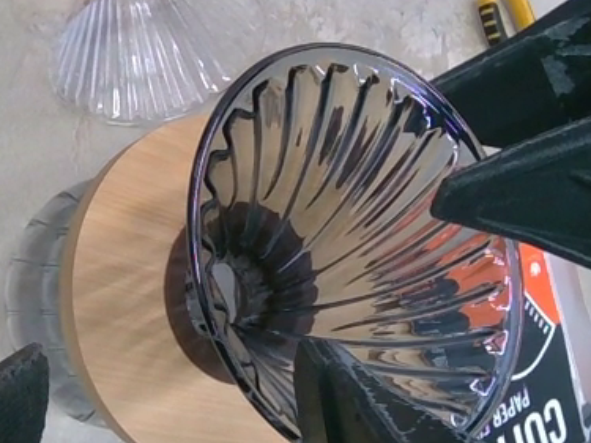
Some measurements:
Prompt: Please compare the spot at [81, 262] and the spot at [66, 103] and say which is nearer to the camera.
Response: the spot at [81, 262]

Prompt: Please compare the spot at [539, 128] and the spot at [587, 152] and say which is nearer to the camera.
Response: the spot at [587, 152]

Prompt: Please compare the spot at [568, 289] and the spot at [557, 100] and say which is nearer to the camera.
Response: the spot at [557, 100]

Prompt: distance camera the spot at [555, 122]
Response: 9.4 in

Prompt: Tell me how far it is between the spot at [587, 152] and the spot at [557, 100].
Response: 2.1 in

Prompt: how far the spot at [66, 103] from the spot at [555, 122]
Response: 8.0 in

